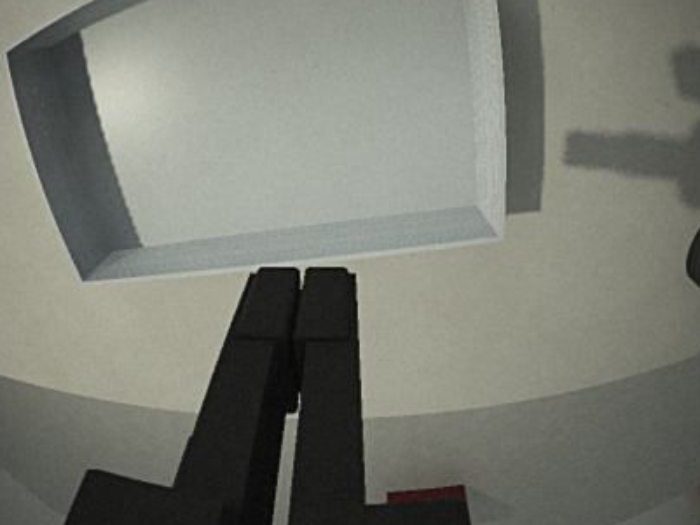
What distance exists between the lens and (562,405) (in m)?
1.436

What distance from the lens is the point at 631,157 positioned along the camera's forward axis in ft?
0.788

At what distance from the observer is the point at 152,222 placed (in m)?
0.275

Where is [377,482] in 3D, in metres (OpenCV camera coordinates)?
(0.147, 1.163, 1.759)

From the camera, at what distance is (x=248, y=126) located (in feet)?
0.775

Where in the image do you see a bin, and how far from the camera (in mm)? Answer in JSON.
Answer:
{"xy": [274, 102], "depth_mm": 228}

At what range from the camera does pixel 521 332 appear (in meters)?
0.333

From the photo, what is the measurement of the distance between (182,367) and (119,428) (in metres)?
1.824

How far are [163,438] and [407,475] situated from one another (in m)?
1.258

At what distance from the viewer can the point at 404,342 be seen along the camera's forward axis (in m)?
0.338

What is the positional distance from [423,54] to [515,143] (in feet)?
0.301

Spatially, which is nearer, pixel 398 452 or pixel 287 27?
pixel 287 27

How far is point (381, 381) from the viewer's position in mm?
367

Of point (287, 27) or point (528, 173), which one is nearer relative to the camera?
point (287, 27)

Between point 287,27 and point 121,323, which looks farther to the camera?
point 121,323

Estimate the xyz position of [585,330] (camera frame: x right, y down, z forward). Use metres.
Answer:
(0.244, 0.074, 0.335)

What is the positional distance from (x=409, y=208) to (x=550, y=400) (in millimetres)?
1550

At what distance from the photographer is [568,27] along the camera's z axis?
7.62 inches
